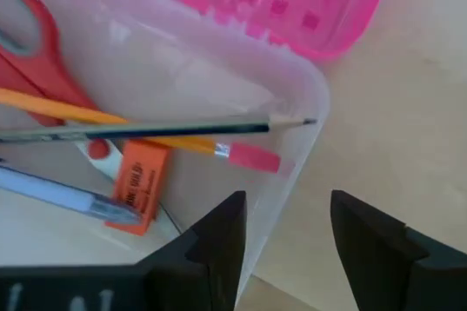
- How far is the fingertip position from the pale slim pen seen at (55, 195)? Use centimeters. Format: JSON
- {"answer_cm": 10.9}
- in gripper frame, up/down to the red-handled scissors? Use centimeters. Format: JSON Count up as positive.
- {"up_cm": 5.6}
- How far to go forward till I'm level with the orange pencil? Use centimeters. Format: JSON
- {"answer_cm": 3.3}
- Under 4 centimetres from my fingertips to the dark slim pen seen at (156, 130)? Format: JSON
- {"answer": false}
